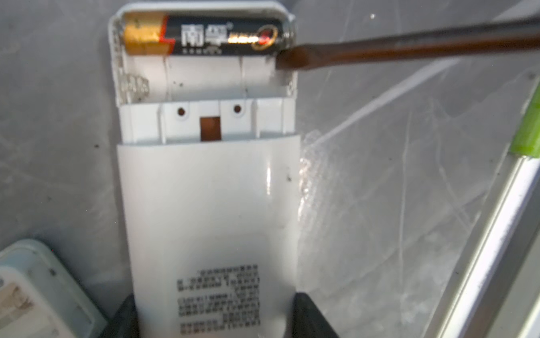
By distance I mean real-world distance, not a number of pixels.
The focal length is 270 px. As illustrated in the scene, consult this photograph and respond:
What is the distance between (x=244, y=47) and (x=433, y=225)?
96mm

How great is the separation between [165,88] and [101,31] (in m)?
0.03

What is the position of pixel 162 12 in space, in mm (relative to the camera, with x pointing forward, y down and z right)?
(68, -40, -29)

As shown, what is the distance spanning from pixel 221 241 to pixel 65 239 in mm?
57

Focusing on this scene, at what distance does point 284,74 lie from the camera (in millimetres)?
83

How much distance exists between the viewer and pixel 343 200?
106 mm

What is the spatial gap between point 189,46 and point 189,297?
0.220ft

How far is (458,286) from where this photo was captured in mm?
156

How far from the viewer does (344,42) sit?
0.09 meters

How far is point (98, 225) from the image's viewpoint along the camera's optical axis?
3.35 inches

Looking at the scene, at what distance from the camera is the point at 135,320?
0.08 meters

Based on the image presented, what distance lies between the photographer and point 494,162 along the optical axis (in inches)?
4.63

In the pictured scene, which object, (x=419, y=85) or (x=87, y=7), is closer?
(x=87, y=7)

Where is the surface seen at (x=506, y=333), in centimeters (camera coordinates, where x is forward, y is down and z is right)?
(15.3, 7.1, 10.7)

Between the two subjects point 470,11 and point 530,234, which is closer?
point 470,11

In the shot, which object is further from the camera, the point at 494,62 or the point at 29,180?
the point at 494,62

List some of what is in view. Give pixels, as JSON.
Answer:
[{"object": "white remote control", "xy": [208, 212]}]

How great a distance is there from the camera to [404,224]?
0.378 ft
